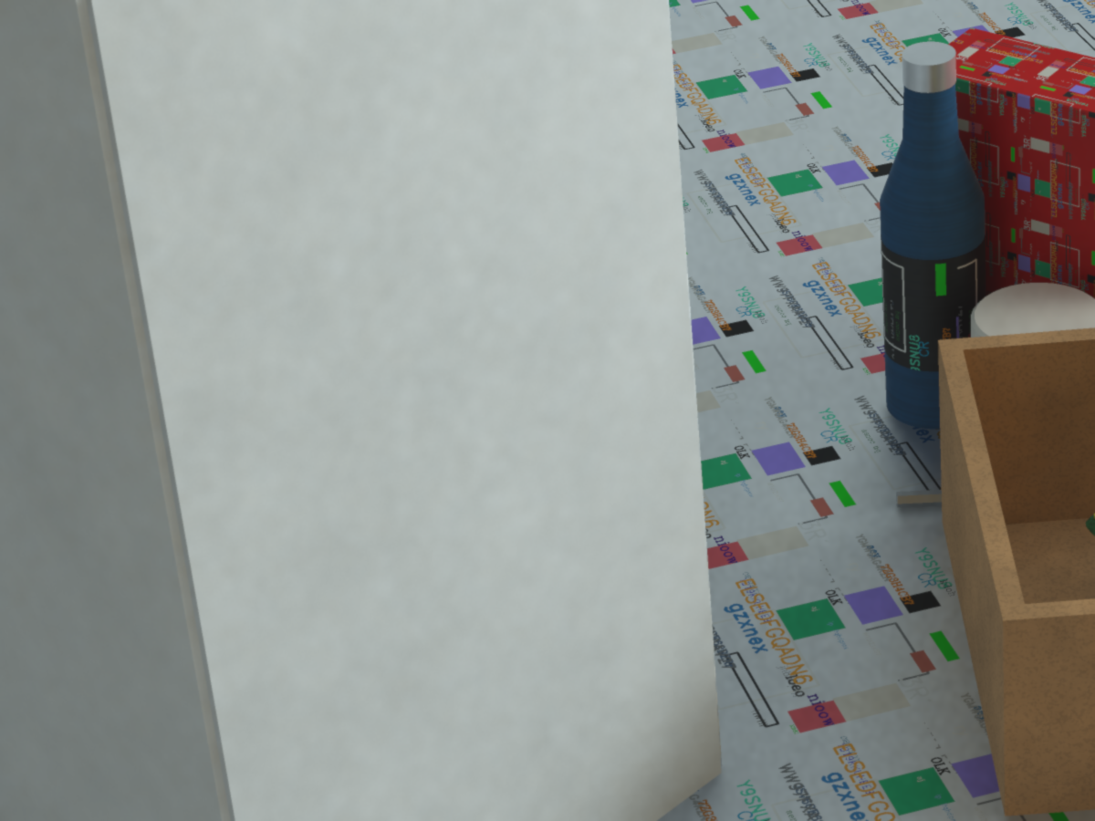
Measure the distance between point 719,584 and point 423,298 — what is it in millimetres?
468

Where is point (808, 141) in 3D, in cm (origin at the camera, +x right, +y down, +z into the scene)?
(18.0, -18.5, 220.3)

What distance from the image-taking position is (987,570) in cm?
157.1

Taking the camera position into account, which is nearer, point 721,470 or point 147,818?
point 147,818

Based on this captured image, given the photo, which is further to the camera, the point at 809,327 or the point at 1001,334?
the point at 809,327

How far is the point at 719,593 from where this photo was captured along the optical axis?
5.781ft

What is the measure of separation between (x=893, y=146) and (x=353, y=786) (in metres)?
0.90

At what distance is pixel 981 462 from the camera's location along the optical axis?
1634mm

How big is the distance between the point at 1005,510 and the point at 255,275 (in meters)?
0.64

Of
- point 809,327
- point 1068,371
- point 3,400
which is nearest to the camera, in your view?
point 3,400

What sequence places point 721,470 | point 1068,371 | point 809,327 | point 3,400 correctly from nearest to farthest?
point 3,400 → point 1068,371 → point 721,470 → point 809,327

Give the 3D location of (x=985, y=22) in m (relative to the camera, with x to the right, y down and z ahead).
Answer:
(0.320, -0.284, 2.338)

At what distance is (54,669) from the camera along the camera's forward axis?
1.42 meters

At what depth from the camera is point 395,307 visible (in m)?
1.34

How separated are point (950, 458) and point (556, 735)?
0.32 metres

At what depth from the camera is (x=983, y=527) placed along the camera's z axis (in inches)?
62.40

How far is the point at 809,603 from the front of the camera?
1.75 meters

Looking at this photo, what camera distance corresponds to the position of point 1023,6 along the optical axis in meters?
2.35

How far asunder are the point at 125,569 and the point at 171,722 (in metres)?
0.08

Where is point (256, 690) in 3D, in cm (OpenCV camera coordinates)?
(-12.3, 11.9, 135.4)

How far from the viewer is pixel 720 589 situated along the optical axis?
1765mm

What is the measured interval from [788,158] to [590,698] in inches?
29.17

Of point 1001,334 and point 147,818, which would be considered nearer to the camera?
point 147,818
